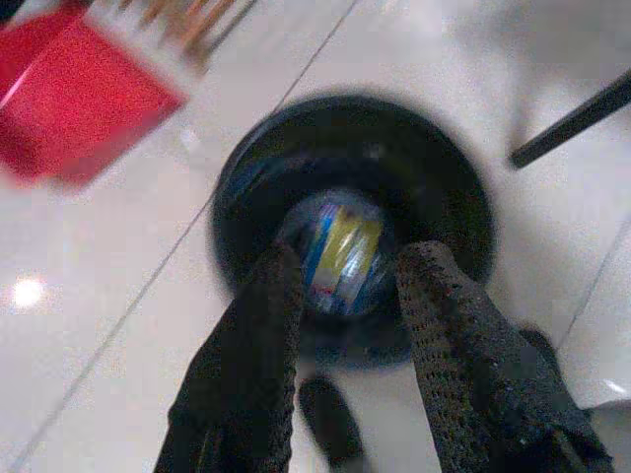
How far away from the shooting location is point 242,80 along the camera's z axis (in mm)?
622

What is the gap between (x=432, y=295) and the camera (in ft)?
0.259

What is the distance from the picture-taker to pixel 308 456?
548 millimetres

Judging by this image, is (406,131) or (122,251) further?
(122,251)

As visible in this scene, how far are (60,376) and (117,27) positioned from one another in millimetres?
532

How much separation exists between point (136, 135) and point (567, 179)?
0.658 metres

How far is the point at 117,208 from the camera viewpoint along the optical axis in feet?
1.972

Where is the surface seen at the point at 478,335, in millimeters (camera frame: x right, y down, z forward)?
(26, 16, 65)

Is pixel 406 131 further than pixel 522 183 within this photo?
No

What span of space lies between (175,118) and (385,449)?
1.881 ft

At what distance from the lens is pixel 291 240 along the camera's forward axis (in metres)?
0.580

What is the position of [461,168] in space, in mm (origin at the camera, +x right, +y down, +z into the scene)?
(137, -64, 380)

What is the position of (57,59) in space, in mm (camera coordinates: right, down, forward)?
(-398, -271, 610)

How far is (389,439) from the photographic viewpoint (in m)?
0.555

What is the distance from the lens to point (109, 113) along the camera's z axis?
609mm

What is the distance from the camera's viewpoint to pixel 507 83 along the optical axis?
24.67 inches

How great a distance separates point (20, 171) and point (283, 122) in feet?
1.337

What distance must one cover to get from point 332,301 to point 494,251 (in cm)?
27.5

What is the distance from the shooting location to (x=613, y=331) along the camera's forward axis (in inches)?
23.08

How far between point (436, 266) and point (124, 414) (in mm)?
614
